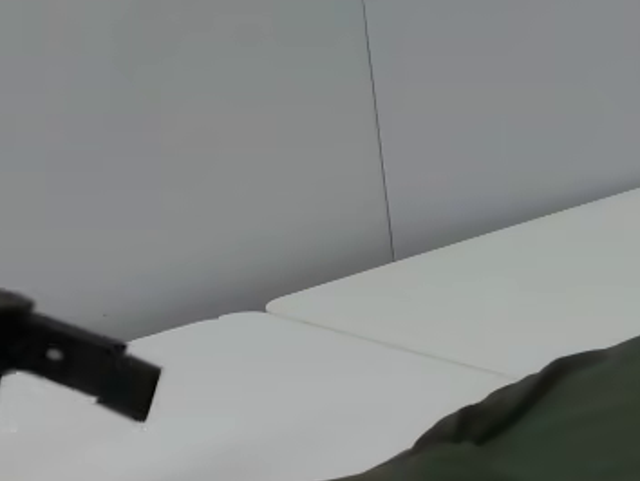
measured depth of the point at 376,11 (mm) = 1064
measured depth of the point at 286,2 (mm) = 1013
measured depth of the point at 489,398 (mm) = 633
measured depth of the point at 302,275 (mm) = 1057
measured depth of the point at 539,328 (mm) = 793
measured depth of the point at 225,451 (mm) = 642
